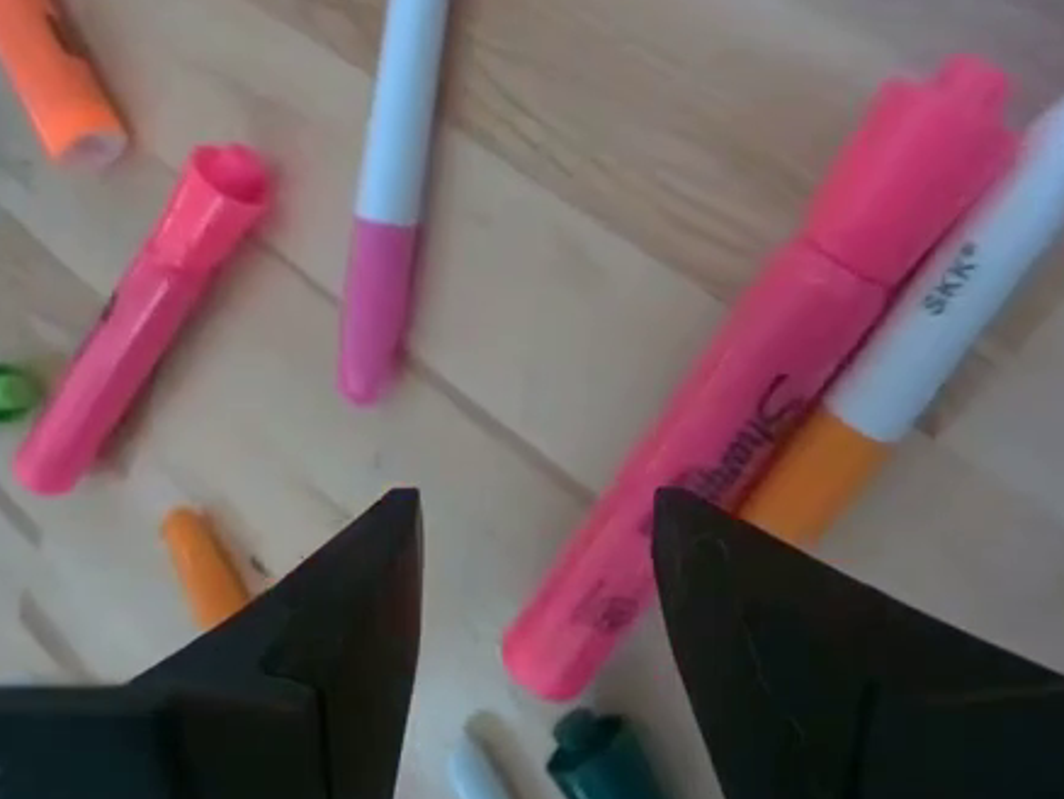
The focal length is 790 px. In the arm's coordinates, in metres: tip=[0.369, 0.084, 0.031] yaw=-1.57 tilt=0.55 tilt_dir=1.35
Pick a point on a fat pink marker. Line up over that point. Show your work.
Fat pink marker: at (751, 399)
Where the gripper would land: (637, 433)
Error right in the image ≈ 0.021 m
Error up in the image ≈ 0.012 m
Image right, in the arm's axes = (cos(yaw), sin(yaw)) = (cos(-1.57), sin(-1.57)) = (0.001, -1.000)
Image up, in the arm's axes = (-sin(yaw), cos(yaw)) = (1.000, 0.001)
Move = error right × image right + error up × image up = 0.021 × (0.001, -1.000) + 0.012 × (1.000, 0.001) = (0.012, -0.021) m
Target = tip + move = (0.369, 0.084) + (0.012, -0.021) = (0.381, 0.063) m
Length of the move = √(0.012² + (-0.021)²) = 0.024 m
Already lined up (within 0.02 m)? 0.024 ≥ 0.02, so no
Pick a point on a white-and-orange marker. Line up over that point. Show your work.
White-and-orange marker: at (946, 302)
Where the gripper would land: (637, 433)
Error right in the image ≈ 0.045 m
Error up in the image ≈ 0.028 m
Image right, in the arm's axes = (cos(yaw), sin(yaw)) = (cos(-1.57), sin(-1.57)) = (0.001, -1.000)
Image up, in the arm's axes = (-sin(yaw), cos(yaw)) = (1.000, 0.001)
Move = error right × image right + error up × image up = 0.045 × (0.001, -1.000) + 0.028 × (1.000, 0.001) = (0.028, -0.045) m
Target = tip + move = (0.369, 0.084) + (0.028, -0.045) = (0.397, 0.039) m
Length of the move = √(0.028² + (-0.045)²) = 0.053 m
Already lined up (within 0.02 m)? 0.053 ≥ 0.02, so no
